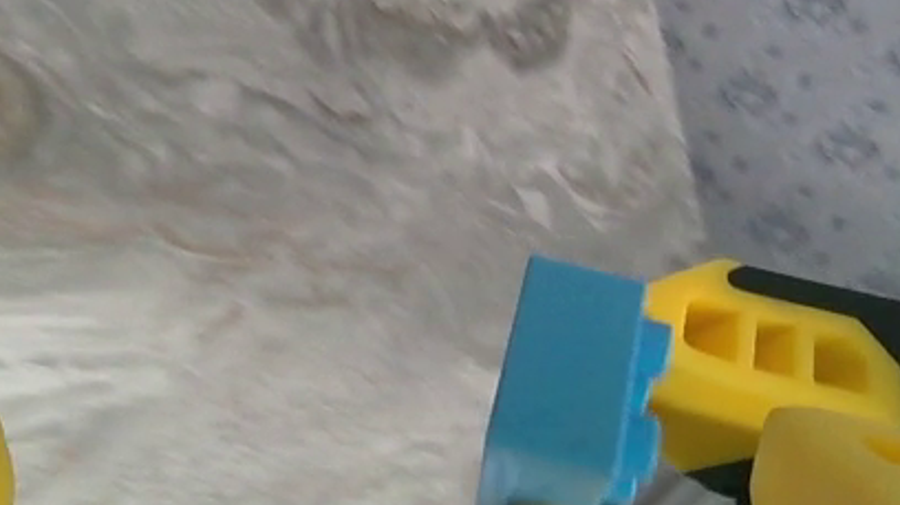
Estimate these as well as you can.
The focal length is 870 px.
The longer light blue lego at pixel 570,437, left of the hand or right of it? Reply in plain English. From what I can see, right.
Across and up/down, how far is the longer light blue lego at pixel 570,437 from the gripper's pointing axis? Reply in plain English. It's 0.028 m to the right and 0.022 m down.
